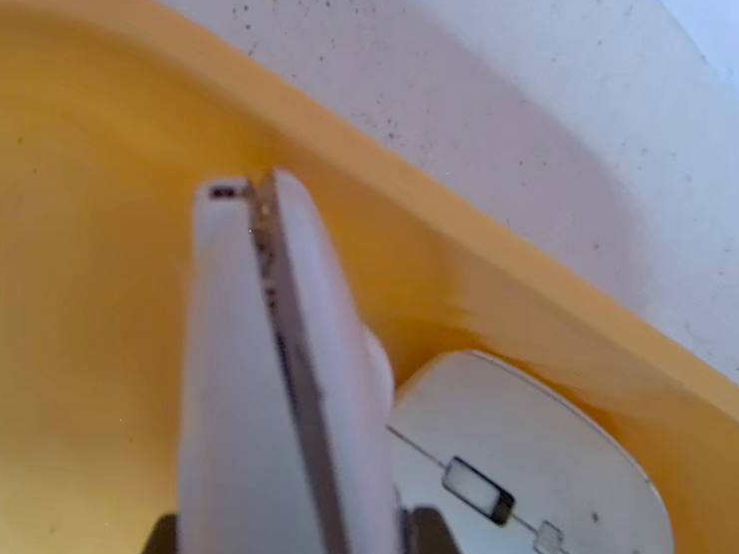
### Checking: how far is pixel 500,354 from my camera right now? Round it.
0.16m

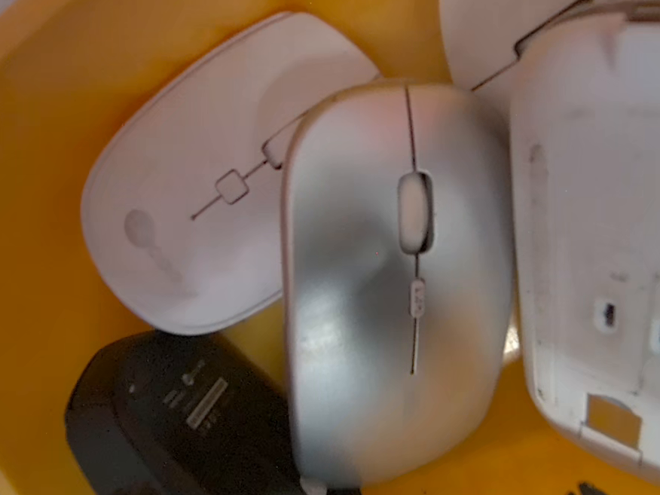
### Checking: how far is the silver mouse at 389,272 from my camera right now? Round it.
0.12m

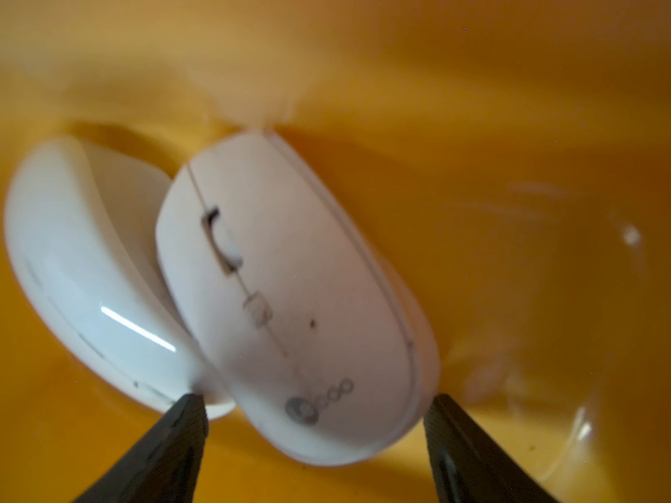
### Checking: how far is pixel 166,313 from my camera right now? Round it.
0.08m

